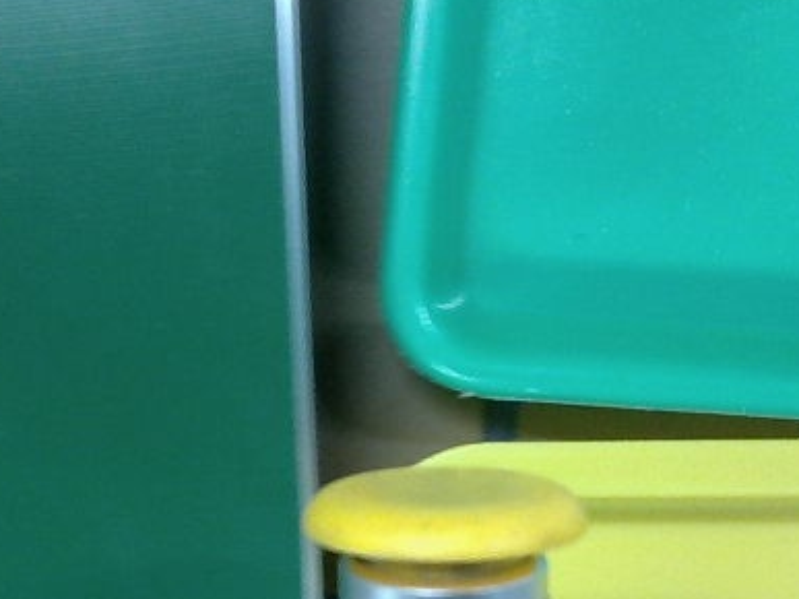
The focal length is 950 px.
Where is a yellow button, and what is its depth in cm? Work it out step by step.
Location: (391, 515)
Edges: (304, 515), (583, 515)
Size in the image = 583 - 304 = 279 px
True size ≈ 3.8 cm
Depth = focal length × true size / size in the image = 950 × 3.8 / 279 = 12.9 cm
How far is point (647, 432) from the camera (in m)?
0.26
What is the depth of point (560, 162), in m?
0.25
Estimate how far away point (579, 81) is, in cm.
25.0
